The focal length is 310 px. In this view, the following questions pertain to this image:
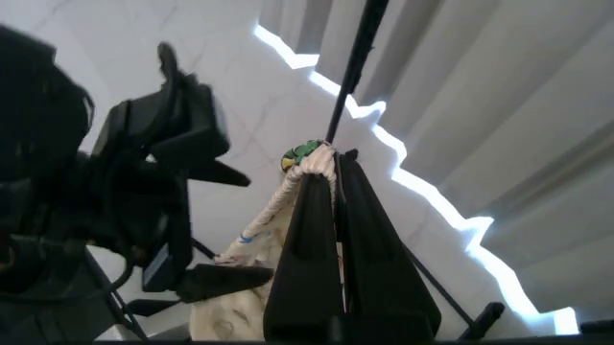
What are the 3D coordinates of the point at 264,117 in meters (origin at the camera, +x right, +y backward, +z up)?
(-0.169, -1.299, 0.227)

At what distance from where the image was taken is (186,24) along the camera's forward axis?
1.501 meters

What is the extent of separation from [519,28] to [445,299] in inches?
32.34

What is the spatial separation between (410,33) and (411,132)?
14.09 inches

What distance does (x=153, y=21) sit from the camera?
1.481 metres

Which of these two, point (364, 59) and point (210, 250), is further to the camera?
point (210, 250)

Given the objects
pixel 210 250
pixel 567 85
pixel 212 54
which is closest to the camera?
pixel 567 85

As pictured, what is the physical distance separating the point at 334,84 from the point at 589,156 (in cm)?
94.4

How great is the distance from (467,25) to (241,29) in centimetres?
106.0

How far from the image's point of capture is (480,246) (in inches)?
43.59

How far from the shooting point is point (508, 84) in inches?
32.40

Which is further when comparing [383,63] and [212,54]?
[212,54]

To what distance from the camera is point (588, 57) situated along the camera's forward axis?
66.9 cm

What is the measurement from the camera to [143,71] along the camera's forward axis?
52.10 inches

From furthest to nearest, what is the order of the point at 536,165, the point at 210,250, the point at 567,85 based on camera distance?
the point at 210,250 → the point at 536,165 → the point at 567,85

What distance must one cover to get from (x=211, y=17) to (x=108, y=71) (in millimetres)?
558

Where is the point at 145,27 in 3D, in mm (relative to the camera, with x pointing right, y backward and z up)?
(-753, -1456, 683)

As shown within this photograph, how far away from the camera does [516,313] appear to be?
101.0 centimetres

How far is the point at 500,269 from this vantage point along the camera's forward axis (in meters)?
1.075

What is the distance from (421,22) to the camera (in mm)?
982

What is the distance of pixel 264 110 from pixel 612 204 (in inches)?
44.64

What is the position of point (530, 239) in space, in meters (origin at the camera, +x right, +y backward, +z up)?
(0.696, -0.947, -0.209)
